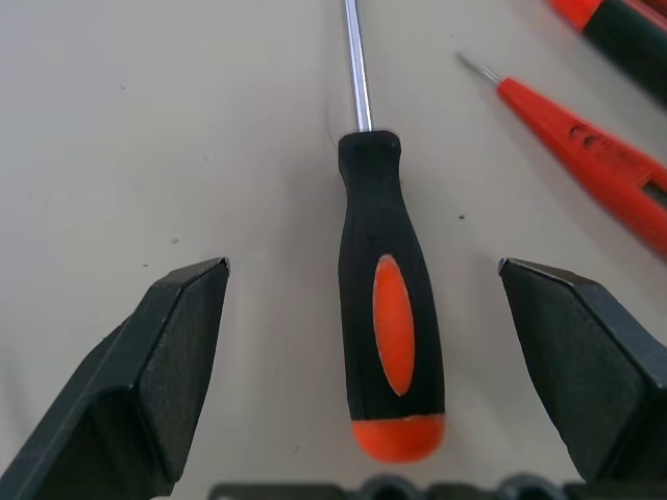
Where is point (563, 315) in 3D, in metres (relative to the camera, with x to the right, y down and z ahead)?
(0.042, 0.012, 0.075)

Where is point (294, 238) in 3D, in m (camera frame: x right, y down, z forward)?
(-0.012, -0.004, 0.127)

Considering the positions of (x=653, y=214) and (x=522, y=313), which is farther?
(x=653, y=214)

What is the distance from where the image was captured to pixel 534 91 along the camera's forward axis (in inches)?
5.62

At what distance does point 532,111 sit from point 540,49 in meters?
0.034

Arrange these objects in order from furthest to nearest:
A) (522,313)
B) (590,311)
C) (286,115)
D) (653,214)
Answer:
(286,115)
(653,214)
(522,313)
(590,311)

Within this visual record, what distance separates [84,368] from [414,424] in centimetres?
6.8

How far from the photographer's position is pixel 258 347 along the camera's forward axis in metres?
0.117

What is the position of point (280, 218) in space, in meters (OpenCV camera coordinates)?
(-0.016, -0.010, 0.129)

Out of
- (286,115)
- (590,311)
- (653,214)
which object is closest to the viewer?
(590,311)

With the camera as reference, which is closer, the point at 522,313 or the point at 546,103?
the point at 522,313

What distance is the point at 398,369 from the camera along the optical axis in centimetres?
9.5

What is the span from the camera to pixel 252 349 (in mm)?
117

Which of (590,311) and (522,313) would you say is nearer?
(590,311)

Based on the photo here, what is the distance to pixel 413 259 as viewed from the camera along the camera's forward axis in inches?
4.12

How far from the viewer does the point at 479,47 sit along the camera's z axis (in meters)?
0.148

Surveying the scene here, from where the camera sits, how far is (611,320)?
0.066 meters

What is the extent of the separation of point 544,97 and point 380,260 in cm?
8.3

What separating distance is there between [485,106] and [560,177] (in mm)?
35

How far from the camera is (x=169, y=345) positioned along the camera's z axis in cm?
6.6

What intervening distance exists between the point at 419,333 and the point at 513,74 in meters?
0.105

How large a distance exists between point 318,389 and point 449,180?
77 mm

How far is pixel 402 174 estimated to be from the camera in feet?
0.438
